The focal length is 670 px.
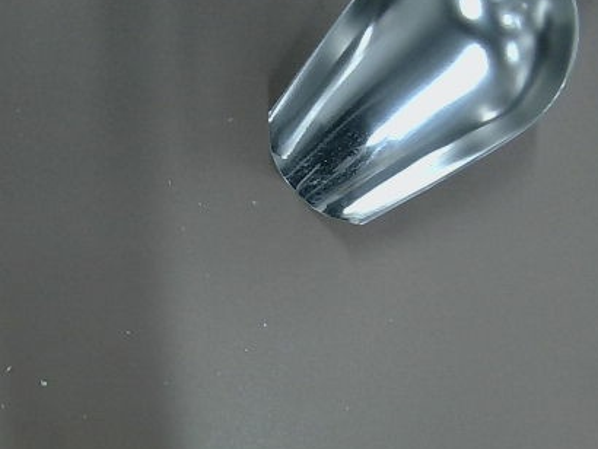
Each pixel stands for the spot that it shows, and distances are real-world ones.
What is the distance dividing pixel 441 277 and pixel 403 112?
8.6 centimetres

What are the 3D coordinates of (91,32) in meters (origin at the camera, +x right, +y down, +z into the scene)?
(-0.102, -0.094, 0.335)

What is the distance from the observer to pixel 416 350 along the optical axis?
1.136 ft

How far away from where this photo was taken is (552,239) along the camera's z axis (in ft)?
1.14

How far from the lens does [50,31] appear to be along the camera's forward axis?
33.4 centimetres

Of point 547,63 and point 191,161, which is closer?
point 547,63

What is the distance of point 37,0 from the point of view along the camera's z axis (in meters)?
0.33

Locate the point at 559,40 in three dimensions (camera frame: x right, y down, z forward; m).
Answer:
(0.114, -0.081, 0.308)

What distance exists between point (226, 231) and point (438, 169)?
107 millimetres

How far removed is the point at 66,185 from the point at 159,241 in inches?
2.13

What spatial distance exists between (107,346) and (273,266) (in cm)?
9.5

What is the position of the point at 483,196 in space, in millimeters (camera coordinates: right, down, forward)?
(93, -14, 345)

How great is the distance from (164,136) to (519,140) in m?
0.18

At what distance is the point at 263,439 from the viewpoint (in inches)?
13.55

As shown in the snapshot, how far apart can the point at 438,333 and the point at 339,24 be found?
15.9cm

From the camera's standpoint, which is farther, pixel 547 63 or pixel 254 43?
pixel 254 43

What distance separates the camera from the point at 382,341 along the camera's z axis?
0.34 metres

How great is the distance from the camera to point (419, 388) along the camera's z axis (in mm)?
347

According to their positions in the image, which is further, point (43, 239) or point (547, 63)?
point (43, 239)

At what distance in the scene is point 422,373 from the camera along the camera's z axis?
0.35m

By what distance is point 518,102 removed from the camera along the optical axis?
31.6 centimetres
